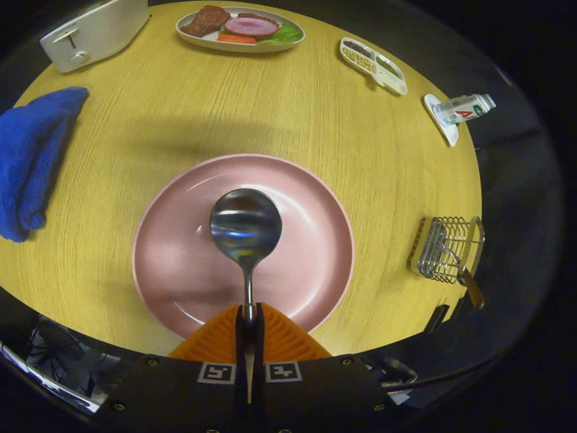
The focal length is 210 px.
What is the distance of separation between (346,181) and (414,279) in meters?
0.228

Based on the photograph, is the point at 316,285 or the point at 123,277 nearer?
the point at 123,277

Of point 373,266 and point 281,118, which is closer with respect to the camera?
point 281,118

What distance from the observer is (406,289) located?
284mm

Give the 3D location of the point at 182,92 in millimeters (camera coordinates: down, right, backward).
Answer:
(-162, -110, -171)

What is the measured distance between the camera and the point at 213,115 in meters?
0.184

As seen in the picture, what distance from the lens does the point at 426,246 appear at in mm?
263

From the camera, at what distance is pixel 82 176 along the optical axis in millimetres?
131

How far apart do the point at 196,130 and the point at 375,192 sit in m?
0.227

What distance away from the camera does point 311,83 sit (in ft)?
0.754

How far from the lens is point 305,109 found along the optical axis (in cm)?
22.3

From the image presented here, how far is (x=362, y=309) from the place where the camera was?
24.9cm

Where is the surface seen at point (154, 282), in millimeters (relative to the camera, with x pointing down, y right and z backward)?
(68, -115, -148)

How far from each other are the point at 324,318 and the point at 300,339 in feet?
0.363

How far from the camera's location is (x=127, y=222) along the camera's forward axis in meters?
0.152

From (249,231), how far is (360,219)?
162mm

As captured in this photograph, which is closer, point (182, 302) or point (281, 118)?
point (182, 302)

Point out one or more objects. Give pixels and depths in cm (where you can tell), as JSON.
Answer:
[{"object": "wire cutlery holder", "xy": [445, 248]}, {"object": "pink plate", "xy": [182, 254], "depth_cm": 16.5}, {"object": "spoon", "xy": [245, 227], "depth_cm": 12.9}]
